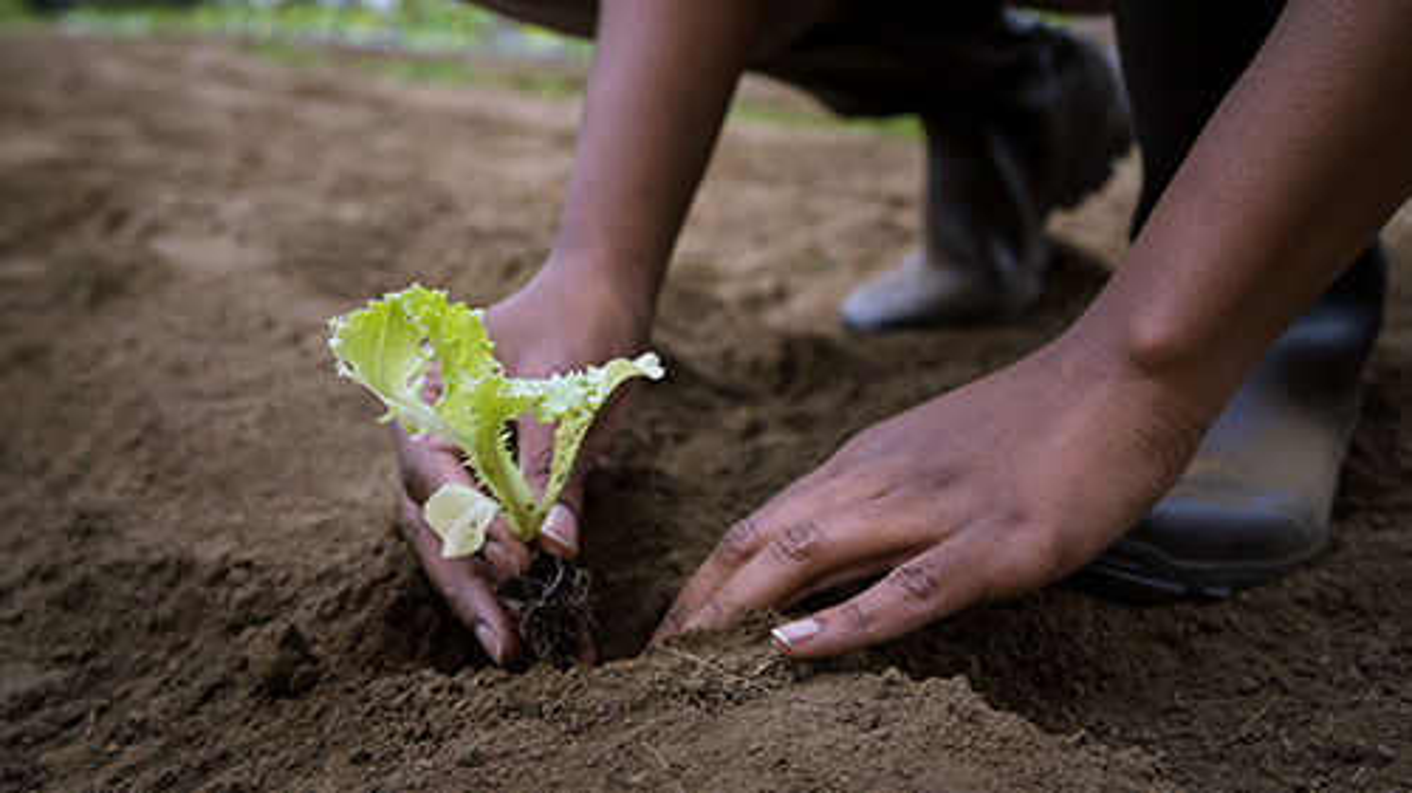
What's the camera depth reading for the surface at column 252, row 585, in centimetres?
Answer: ~54.1cm
The plant root near column 552, row 610 and the black rubber boot near column 1260, row 464: distance, in centimetres?
Answer: ~31.0cm
What distance is the plant root near column 552, row 610 from the camera at, in centimetres?
Answer: ~44.7cm
Tell me the distance between the camera and the surface at column 1060, row 492. (Unit: centimetres)
Answer: ~42.7cm
